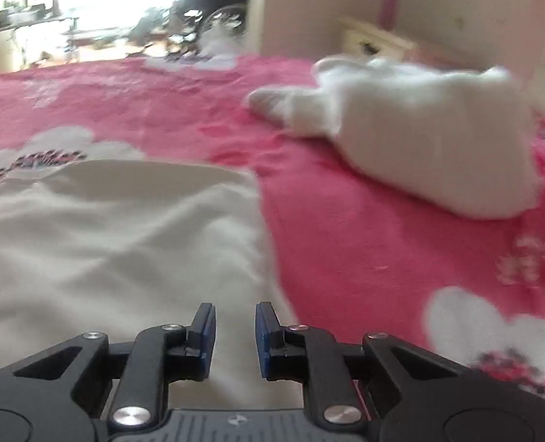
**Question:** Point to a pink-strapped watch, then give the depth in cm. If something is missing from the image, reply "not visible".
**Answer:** not visible

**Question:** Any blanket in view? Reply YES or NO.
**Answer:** YES

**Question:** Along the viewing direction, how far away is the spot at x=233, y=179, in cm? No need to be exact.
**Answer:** 30 cm

